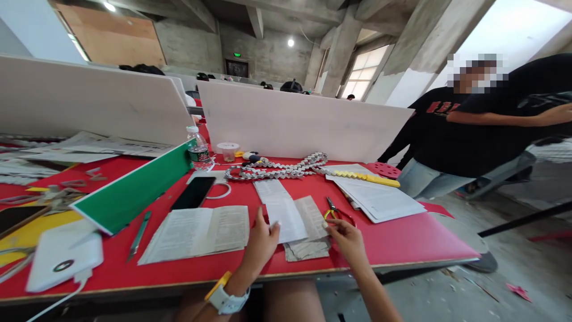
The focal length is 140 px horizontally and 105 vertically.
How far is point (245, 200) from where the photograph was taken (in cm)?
44.8

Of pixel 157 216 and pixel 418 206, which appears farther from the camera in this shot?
pixel 418 206

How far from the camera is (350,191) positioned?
0.549 meters

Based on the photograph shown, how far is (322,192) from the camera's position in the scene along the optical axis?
52.6cm

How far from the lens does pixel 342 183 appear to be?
58.8 cm

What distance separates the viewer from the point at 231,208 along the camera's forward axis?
0.411 metres

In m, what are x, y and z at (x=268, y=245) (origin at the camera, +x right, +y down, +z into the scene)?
(-0.038, 0.208, 0.264)

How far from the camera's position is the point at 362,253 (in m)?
0.283

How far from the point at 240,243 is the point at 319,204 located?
0.878 ft

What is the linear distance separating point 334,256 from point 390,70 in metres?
2.529

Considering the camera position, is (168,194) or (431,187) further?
(431,187)

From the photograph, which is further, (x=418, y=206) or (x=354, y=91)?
(x=354, y=91)

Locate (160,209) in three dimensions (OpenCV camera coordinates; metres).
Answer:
(-0.346, 0.170, 0.379)

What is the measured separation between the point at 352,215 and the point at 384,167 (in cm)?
115.7

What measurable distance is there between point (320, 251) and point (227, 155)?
57.9cm

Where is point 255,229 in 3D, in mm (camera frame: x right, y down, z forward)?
(-70, 187, 292)

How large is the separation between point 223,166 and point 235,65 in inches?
276.09

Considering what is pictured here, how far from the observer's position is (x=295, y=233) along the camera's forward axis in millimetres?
340

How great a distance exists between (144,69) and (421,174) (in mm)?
1858

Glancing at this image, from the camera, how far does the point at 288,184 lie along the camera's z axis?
0.557 m

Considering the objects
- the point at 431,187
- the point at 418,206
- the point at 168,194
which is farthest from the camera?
the point at 431,187

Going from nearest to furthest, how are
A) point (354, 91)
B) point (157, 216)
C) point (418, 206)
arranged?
point (157, 216) → point (418, 206) → point (354, 91)

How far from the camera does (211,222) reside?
0.363 m
